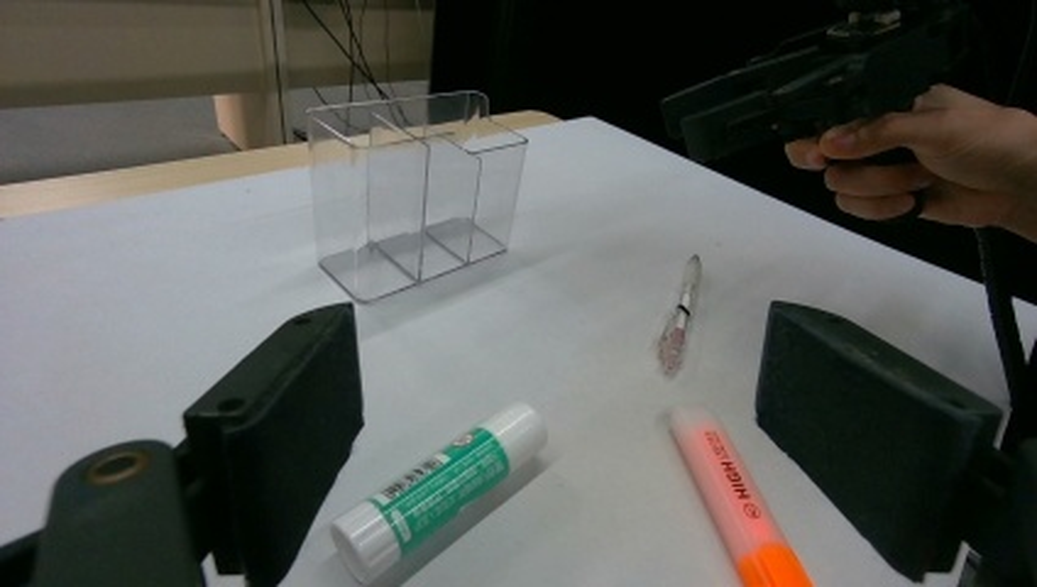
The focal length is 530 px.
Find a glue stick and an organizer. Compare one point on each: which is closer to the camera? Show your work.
Glue stick: pixel (382, 529), depth ≈ 19.0 cm
Organizer: pixel (417, 160), depth ≈ 29.1 cm
Compare the depths: 19.0 < 29.1
Closer: glue stick
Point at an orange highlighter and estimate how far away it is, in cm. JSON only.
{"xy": [764, 558], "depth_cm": 21.3}
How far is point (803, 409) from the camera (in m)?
0.08
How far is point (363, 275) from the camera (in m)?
0.31
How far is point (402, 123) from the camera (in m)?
0.34
